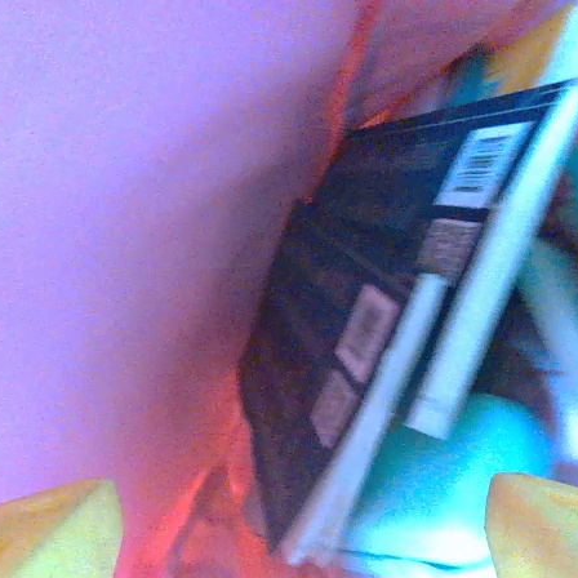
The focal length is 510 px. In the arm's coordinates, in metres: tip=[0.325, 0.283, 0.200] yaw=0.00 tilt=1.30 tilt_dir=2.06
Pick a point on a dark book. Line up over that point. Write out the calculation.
Dark book: pixel (376, 336)
Where the gripper would land: (560, 530)
Gap right in the picture: about -0.052 m
Gap up in the picture: about 0.078 m
Picture right, in the arm's axes = (cos(yaw), sin(yaw)) = (cos(0.00), sin(0.00)) = (1.000, 0.000)
Picture up, in the arm's axes = (-sin(yaw), cos(yaw)) = (0.000, 1.000)
Move = gap right * picture right + gap up * picture up = -0.052 * (1.000, 0.000) + 0.078 * (0.000, 1.000) = (-0.052, 0.078) m
Target = tip + move = (0.325, 0.283) + (-0.052, 0.078) = (0.273, 0.361) m
Distance to move = sqrt((-0.052)^2 + 0.078^2) = 0.094 m
Already lined up (within 0.02 m)? 0.094 >= 0.02, so no
